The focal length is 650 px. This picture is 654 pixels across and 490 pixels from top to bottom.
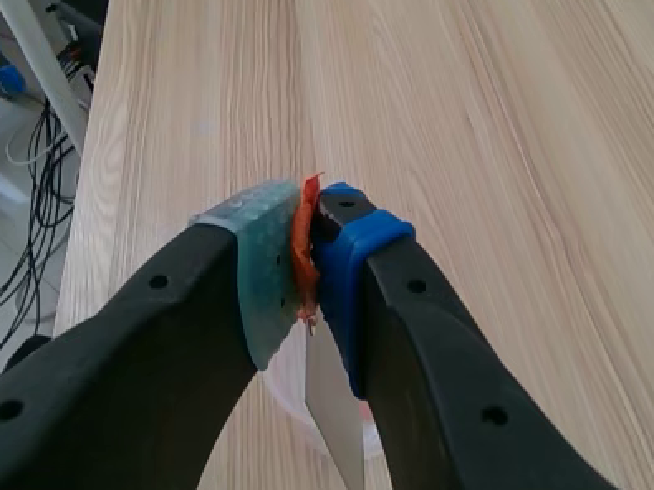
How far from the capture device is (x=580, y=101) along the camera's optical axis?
0.577 metres

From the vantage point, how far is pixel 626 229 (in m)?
0.495

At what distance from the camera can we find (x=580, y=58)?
0.609 metres

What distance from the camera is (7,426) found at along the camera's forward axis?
0.065 metres

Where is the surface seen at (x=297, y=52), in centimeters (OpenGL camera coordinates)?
(-3.0, 19.4, -64.2)

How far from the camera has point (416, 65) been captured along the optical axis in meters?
0.620

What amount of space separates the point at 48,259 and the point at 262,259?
1412mm

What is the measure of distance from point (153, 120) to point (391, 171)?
8.98 inches

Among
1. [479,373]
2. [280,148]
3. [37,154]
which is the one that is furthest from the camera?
[37,154]

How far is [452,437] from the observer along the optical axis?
0.210 feet

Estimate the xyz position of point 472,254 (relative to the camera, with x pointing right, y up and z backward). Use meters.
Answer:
(0.112, -0.007, -0.495)

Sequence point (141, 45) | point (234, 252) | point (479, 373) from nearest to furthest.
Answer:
1. point (479, 373)
2. point (234, 252)
3. point (141, 45)

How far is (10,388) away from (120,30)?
682 mm

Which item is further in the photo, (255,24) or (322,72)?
(255,24)

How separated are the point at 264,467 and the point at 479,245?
224mm

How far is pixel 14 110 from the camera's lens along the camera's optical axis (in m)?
1.697

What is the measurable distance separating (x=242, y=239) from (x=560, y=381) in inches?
14.99

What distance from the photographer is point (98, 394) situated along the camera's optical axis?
0.072m

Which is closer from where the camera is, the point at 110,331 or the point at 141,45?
the point at 110,331

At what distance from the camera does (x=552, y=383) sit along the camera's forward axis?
1.420ft

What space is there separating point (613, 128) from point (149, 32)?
1.551ft

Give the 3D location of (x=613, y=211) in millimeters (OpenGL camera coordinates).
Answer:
(231, 27, -507)
